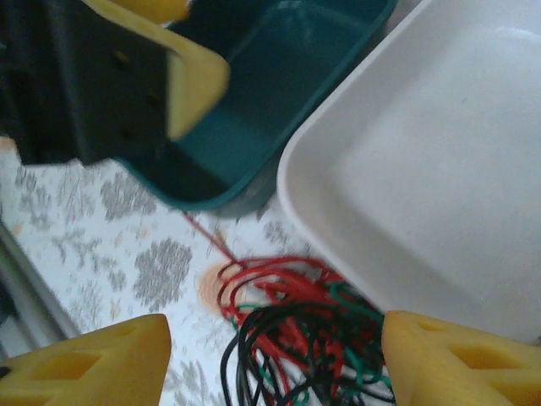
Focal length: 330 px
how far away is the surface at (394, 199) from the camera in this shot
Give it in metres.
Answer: about 0.246 metres
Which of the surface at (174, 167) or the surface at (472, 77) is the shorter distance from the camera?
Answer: the surface at (472, 77)
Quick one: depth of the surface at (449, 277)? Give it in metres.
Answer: about 0.219 metres
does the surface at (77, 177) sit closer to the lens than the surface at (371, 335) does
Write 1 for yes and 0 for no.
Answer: 0
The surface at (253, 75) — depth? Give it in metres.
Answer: about 0.322 metres
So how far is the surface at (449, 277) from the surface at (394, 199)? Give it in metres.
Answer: about 0.065 metres
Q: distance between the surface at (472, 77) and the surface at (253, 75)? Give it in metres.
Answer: about 0.189 metres
